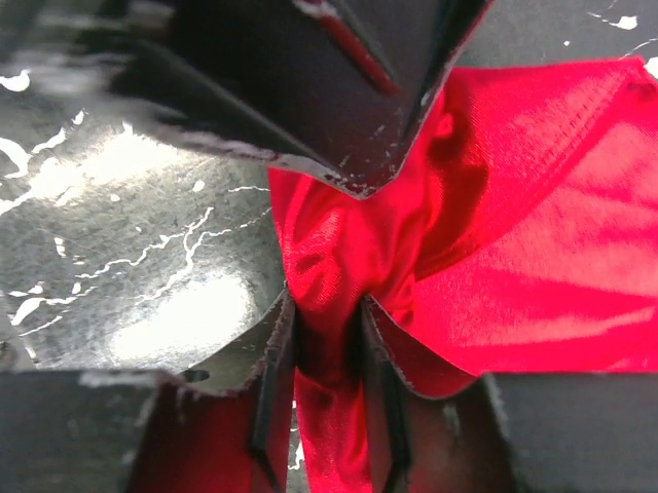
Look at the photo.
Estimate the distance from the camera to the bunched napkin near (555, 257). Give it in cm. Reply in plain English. The camera is separated from the bunched napkin near (555, 257) by 16.0 centimeters.
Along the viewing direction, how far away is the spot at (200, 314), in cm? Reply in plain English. The picture puts the spot at (200, 314) at a depth of 15.1 centimeters.
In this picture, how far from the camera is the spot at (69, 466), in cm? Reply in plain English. In this image, the depth of the spot at (69, 466) is roughly 3.0 centimeters.
